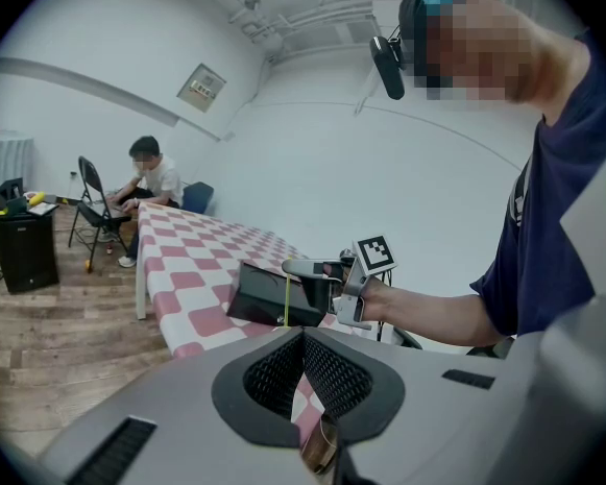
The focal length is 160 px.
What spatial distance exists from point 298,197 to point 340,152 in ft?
1.640

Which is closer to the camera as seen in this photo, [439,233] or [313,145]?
[439,233]

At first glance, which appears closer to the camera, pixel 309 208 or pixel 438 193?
pixel 438 193

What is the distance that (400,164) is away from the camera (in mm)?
934

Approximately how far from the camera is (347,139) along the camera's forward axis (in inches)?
44.55

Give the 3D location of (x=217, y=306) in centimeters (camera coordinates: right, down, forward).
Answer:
(-20.1, 14.9, 32.7)

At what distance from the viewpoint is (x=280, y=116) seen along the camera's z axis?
1.532 m

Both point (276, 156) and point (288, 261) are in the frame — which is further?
point (276, 156)

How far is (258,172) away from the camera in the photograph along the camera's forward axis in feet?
5.132

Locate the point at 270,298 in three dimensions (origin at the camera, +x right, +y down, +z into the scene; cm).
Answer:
(-7.6, 13.2, 35.2)

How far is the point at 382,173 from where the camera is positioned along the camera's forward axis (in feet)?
3.251

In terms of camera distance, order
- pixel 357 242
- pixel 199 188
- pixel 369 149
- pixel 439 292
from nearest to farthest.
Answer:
1. pixel 357 242
2. pixel 439 292
3. pixel 369 149
4. pixel 199 188

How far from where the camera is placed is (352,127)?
1121 mm

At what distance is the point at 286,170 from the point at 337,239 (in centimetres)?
81.0

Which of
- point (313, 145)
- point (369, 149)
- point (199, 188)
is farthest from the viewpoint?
point (199, 188)

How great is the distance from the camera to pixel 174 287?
297 millimetres

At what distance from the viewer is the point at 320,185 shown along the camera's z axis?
120.9cm

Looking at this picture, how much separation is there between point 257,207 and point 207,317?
1359 millimetres

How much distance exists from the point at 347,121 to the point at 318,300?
1.482m

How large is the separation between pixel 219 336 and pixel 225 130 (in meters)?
2.689

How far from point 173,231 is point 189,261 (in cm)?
20.6

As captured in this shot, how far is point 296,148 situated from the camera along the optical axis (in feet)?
4.456

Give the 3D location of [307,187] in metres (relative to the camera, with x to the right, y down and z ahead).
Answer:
(0.035, -0.459, 1.265)
